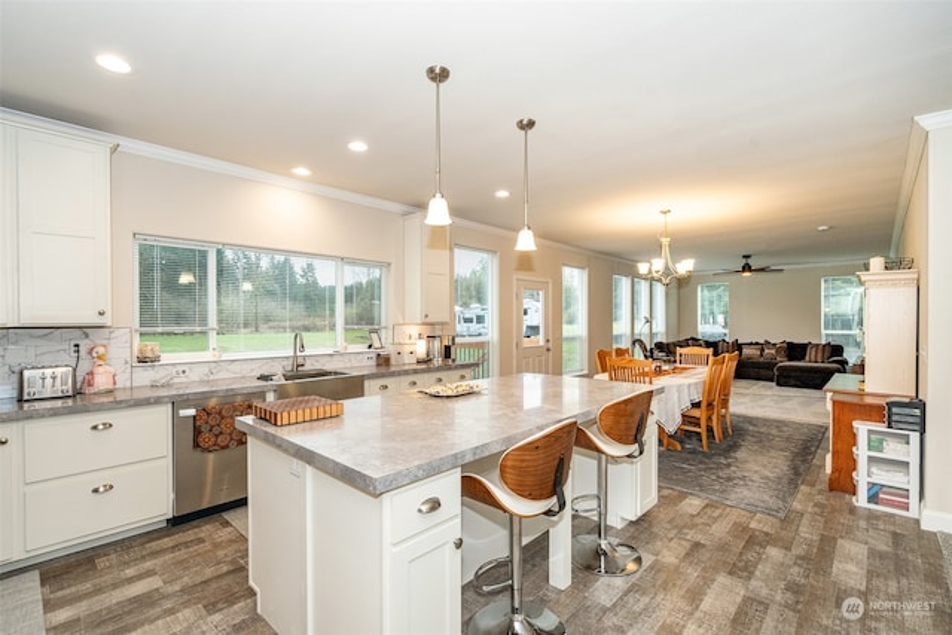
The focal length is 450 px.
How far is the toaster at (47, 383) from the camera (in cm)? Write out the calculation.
Opposite edges: (19, 385), (75, 381)
Physical size: about 34.0 cm
Size in pixels = sqrt((75 - 19)^2 + (385 - 381)^2) = 56 px
Distance from the camera = focal length * physical size / size in pixels = 450 * 34.0 / 56 = 273.2 cm
